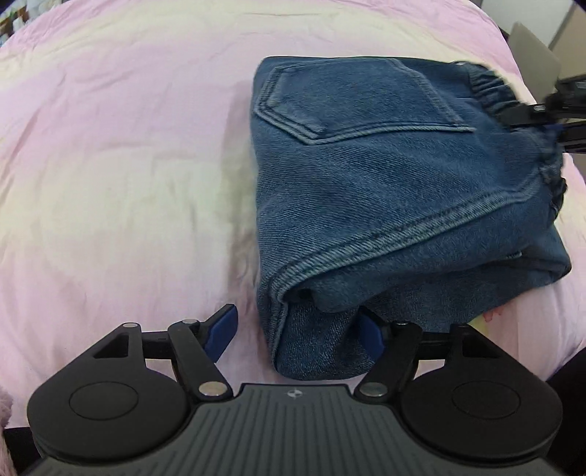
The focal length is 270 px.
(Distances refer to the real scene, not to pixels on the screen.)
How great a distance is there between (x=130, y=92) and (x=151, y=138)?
3.64 inches

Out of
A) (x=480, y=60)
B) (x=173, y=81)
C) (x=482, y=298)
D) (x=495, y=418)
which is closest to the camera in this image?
(x=495, y=418)

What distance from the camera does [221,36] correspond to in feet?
0.971

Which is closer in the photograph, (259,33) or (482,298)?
(482,298)

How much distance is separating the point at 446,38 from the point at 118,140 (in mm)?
795

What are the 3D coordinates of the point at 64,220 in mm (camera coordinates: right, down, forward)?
(-191, -20, 160)

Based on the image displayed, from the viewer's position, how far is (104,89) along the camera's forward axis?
221 millimetres

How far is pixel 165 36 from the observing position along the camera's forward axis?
285 mm

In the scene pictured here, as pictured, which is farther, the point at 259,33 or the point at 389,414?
the point at 259,33

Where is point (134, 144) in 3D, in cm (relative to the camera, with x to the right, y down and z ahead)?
(-14.6, -9.1, 20.0)

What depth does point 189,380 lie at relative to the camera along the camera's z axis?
0.063 m

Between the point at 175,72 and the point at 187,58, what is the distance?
3.7 centimetres

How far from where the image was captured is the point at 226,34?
300mm

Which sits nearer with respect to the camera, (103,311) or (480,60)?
(103,311)

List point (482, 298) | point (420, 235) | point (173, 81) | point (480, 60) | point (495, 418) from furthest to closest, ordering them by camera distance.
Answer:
1. point (480, 60)
2. point (173, 81)
3. point (482, 298)
4. point (420, 235)
5. point (495, 418)

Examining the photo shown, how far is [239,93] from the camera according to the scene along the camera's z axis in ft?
0.787

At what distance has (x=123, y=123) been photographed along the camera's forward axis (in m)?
0.207

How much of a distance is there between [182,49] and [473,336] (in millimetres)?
415

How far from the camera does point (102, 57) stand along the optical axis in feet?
0.821

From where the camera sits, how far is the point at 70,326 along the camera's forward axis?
0.136m

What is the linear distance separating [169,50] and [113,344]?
371 millimetres

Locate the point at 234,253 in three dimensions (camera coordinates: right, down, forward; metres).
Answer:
(-0.042, 0.005, 0.179)

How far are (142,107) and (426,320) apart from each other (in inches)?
12.55
